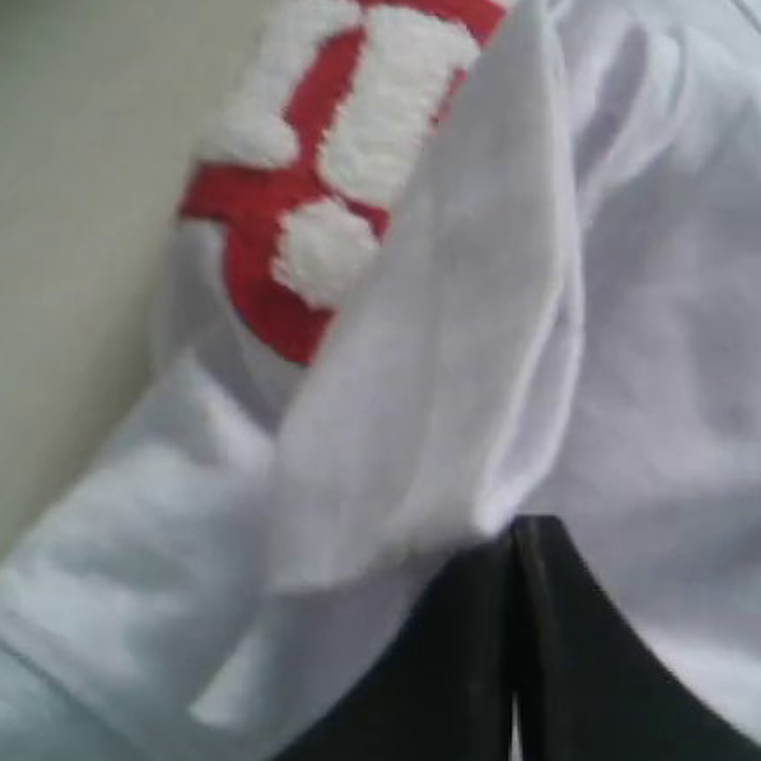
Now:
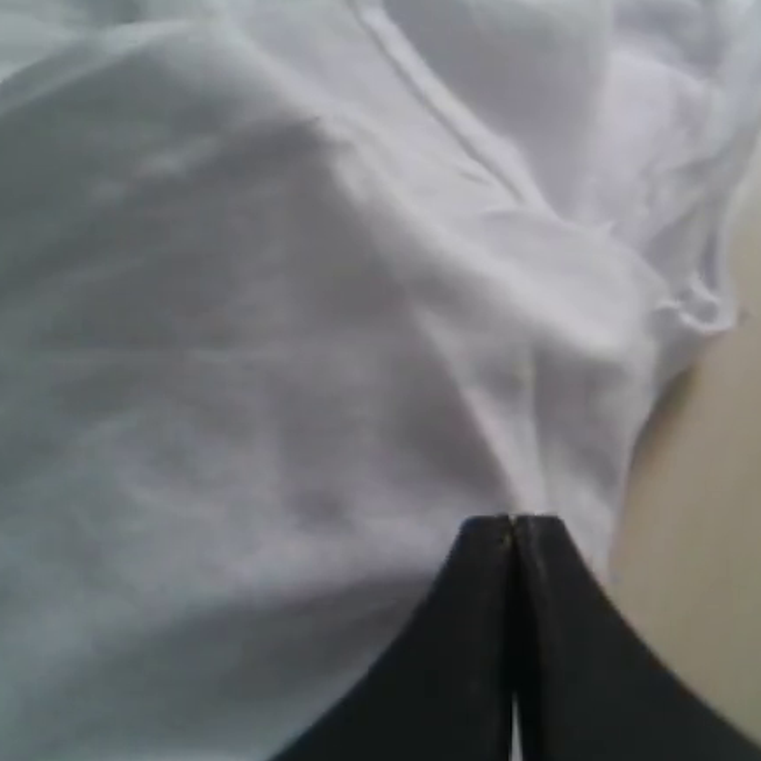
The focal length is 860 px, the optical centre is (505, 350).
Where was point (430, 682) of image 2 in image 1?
on the gripper
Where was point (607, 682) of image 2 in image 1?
on the gripper
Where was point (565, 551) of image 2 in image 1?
on the gripper
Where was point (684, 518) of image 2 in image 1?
out of view
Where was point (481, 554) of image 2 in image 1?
on the gripper
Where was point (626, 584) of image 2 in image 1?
out of view
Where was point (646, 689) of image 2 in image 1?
on the gripper
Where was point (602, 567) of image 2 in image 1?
out of view
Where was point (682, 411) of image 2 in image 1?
out of view
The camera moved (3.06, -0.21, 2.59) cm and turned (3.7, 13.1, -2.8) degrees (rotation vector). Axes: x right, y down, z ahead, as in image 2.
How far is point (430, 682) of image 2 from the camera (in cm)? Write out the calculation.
Match in image 1: it moves with the camera, so can't triangulate
Depth: about 7.6 cm
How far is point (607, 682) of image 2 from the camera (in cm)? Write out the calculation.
Match in image 1: it moves with the camera, so can't triangulate
Depth: about 7.6 cm
